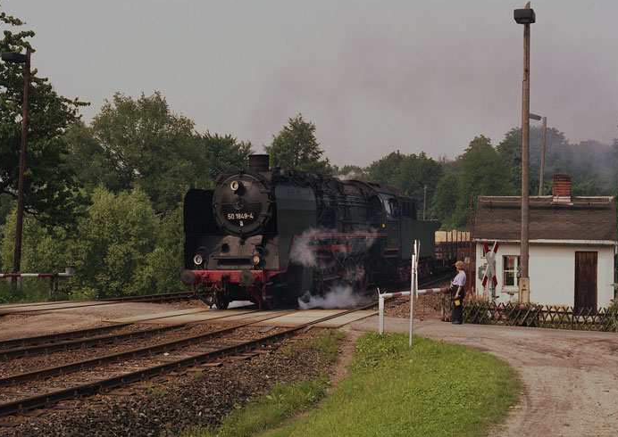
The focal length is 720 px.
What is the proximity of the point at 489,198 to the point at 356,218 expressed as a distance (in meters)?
5.68

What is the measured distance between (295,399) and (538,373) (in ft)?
12.9

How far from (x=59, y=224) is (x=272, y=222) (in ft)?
38.9

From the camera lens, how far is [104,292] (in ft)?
158

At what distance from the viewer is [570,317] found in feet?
64.6

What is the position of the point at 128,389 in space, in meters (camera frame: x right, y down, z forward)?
(-2.69, 2.55, 10.71)

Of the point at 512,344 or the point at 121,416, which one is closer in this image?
the point at 121,416

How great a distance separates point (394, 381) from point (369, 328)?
5.49m

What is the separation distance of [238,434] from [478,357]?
518 centimetres

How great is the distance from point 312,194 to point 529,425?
15.1 meters

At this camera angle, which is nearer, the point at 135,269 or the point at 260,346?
the point at 260,346

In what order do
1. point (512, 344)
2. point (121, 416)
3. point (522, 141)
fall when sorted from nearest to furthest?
1. point (121, 416)
2. point (512, 344)
3. point (522, 141)

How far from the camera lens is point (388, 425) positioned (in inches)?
338

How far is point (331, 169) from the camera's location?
7551cm

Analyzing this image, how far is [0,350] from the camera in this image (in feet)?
46.3

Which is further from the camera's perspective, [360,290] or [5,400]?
[360,290]

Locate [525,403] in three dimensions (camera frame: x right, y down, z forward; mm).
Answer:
(2871, 2457, 9536)

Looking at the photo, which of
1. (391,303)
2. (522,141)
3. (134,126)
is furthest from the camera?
(134,126)

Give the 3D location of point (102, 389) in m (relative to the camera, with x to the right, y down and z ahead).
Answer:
(-3.01, 2.49, 10.47)

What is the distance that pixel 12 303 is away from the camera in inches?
894

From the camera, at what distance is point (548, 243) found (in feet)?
83.0

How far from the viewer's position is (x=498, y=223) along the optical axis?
26.6m

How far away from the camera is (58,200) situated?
28.7 m
